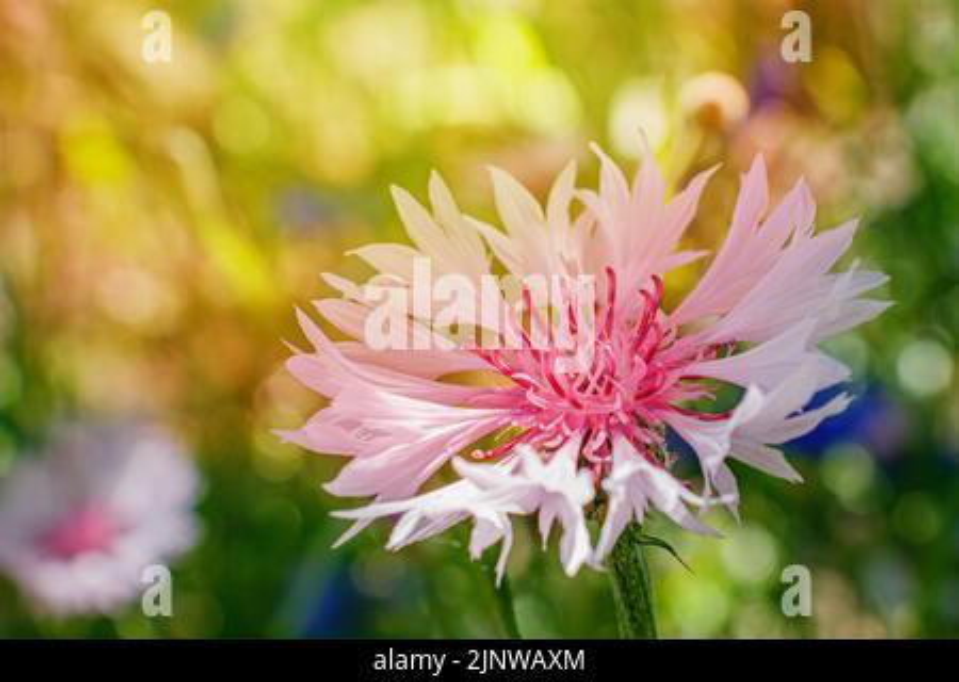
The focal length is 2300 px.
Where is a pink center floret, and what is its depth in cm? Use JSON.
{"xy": [602, 380], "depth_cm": 16.1}
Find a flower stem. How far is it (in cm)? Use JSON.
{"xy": [631, 587], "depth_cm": 15.7}
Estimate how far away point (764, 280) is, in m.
0.153
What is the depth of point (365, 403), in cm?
15.3
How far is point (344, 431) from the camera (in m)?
0.153
